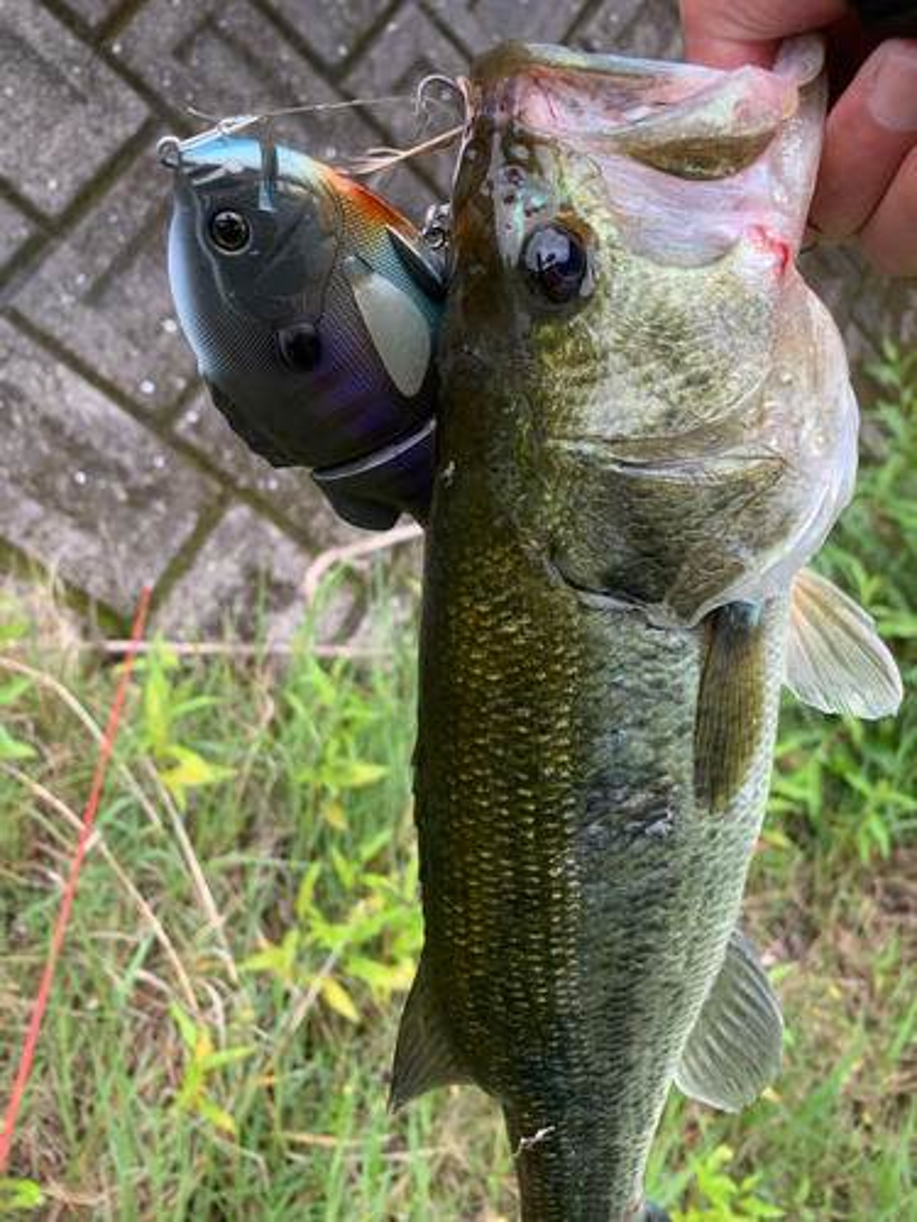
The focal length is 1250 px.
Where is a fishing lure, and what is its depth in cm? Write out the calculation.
Pixel: (311, 316)
Edges: (213, 130), (414, 516)
Apparent size = sqrt((414 - 213)^2 + (516 - 130)^2) = 435 px
True size: about 8.8 cm
Distance = focal length * true size / apparent size = 1250 * 8.8 / 435 = 25.3 cm
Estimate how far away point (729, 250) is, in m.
0.274
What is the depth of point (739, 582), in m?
0.289
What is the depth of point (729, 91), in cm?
26.4
